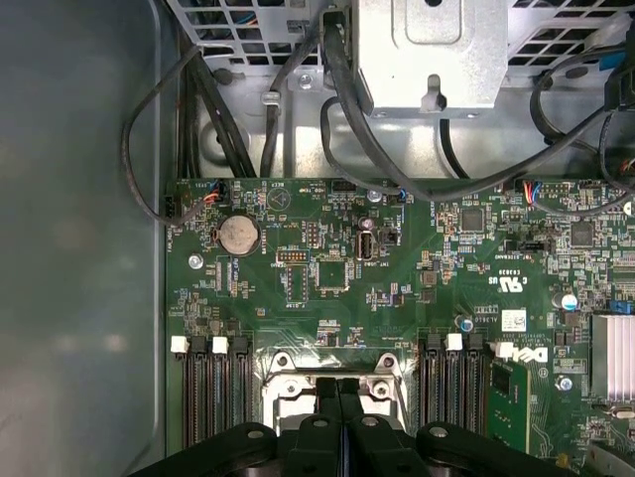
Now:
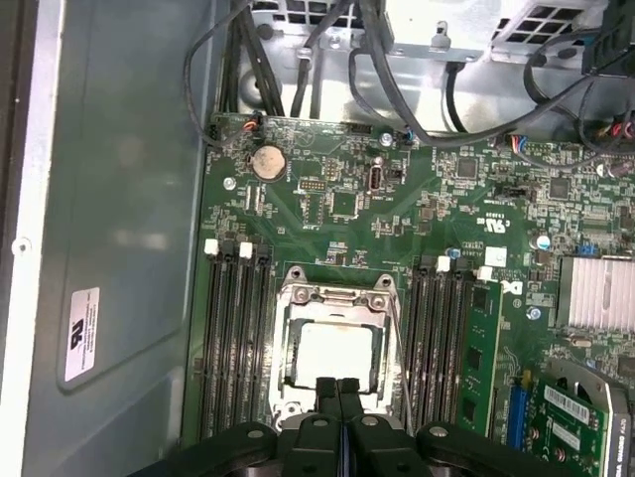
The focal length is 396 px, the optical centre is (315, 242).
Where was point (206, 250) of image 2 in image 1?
[174, 349]
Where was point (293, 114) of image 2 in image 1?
[263, 171]
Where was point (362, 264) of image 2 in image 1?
[359, 343]
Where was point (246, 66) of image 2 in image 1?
[205, 117]
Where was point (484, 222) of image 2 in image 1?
[497, 281]
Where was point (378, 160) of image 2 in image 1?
[367, 223]
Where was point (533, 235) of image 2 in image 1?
[555, 291]
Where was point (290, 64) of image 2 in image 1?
[255, 110]
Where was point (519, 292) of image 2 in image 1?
[544, 359]
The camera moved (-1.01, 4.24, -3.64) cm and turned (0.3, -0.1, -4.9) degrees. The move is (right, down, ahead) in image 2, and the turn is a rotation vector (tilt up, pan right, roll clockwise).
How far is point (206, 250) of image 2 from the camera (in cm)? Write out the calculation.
In image 1: (174, 349)
Lens distortion: small
With the camera's turn undone = (174, 349) rotated by (-0.3, 0.1, 4.9) degrees = (166, 339)
Shift in y = 339 − 250 = 89 px
Pixels from centre = 339 − 242 = 97 px
Depth = (focal length × move down − pixels from centre × move ahead) ÷ shift = (396 × 4.24 − 97 × (-3.64)) ÷ 89 = (1679.04 − (-353.08)) ÷ 89 = 2032.12 ÷ 89 = 22.8 cm
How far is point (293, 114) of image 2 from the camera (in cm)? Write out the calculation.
In image 1: (263, 171)
Lens distortion: small
With the camera's turn undone = (263, 171) rotated by (-0.3, 0.1, 4.9) degrees = (270, 169)
Shift in y = 169 − 114 = 55 px
Pixels from centre = 169 − 242 = -73 px
Depth = (focal length × move down − pixels from centre × move ahead) ÷ shift = (396 × 4.24 − (-73) × (-3.64)) ÷ 55 = (1679.04 − 265.72) ÷ 55 = 1413.32 ÷ 55 = 25.7 cm
